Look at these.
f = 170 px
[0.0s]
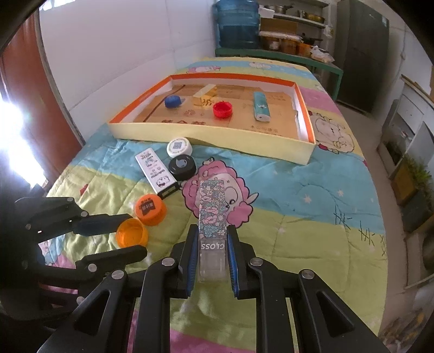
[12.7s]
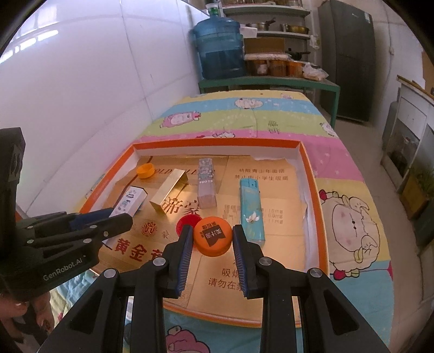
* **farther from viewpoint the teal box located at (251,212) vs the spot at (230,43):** The spot at (230,43)
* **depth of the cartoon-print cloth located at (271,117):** 0.363 m
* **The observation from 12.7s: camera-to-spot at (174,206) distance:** 0.202 m
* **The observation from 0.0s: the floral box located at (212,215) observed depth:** 0.119 m
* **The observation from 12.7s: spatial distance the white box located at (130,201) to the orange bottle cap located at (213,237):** 0.109 m
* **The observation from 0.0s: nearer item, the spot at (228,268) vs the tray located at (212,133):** The spot at (228,268)
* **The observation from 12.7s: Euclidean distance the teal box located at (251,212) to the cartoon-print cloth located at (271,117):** 0.292 m
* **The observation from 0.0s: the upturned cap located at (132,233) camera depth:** 0.134 m
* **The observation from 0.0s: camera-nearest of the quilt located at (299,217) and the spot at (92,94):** The quilt located at (299,217)
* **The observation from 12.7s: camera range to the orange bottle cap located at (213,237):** 0.115 m
